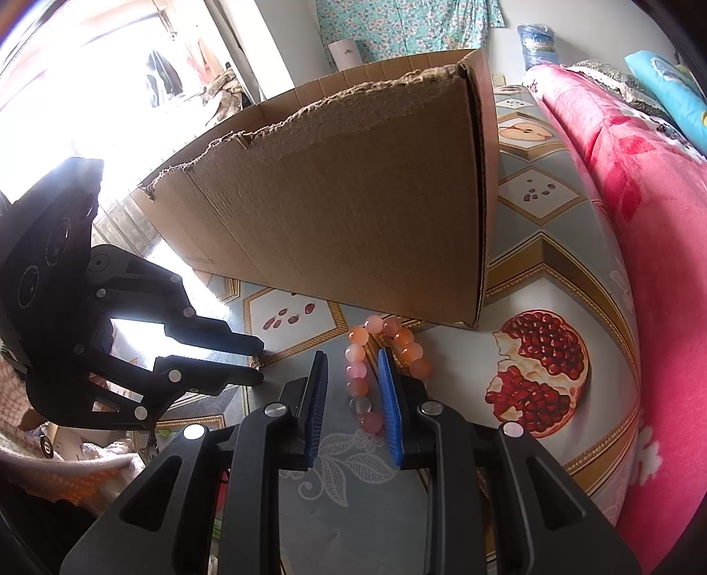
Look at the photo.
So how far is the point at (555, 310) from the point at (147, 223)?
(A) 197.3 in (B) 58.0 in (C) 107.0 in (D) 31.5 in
C
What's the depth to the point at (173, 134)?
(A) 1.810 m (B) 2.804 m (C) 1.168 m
A
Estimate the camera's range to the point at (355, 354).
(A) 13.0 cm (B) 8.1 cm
A
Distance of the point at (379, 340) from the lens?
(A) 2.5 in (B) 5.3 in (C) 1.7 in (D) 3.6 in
B
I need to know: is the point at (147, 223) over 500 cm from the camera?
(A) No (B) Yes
A
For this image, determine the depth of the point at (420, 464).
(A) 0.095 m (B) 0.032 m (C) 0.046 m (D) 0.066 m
D
